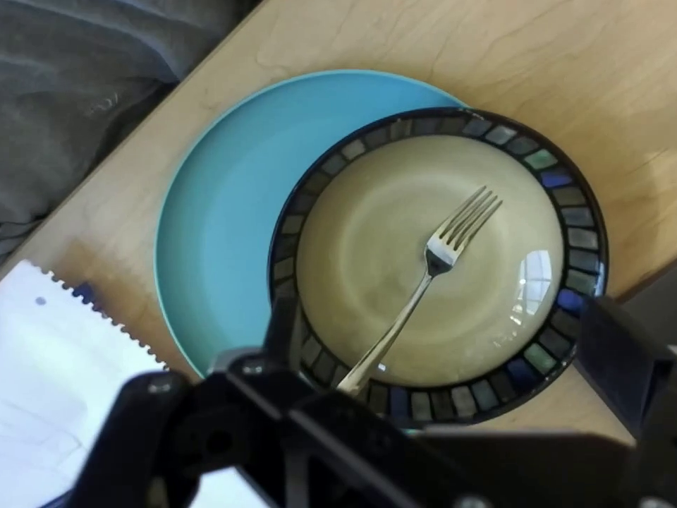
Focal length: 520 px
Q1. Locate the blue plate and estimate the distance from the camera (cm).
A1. column 219, row 232, 35.1 centimeters

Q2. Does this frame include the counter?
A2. yes

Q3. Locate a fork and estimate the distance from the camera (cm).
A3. column 436, row 264, 34.7 centimeters

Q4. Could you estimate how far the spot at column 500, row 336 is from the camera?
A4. 34.9 centimeters

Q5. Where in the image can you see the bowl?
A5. column 357, row 283

